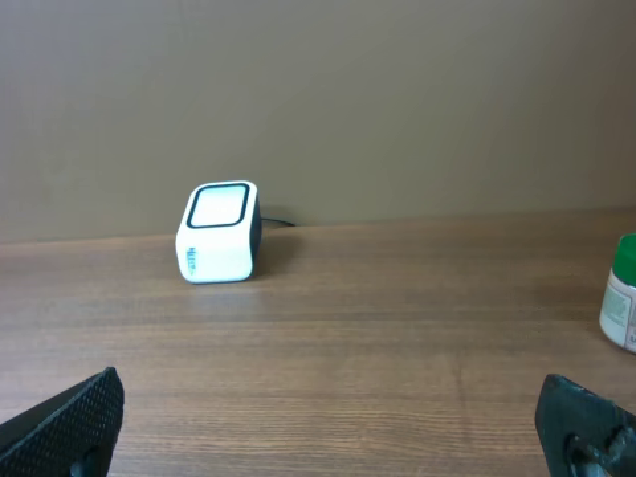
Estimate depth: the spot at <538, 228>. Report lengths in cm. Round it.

56 cm, roughly.

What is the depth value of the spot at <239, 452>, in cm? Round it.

The camera is 30 cm from the spot at <239, 452>.

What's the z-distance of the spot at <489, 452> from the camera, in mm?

Depth: 281 mm.

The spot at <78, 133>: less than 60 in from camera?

Yep.

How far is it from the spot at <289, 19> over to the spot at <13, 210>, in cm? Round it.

Around 53 cm.

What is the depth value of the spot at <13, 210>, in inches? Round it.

The camera is 27 in from the spot at <13, 210>.

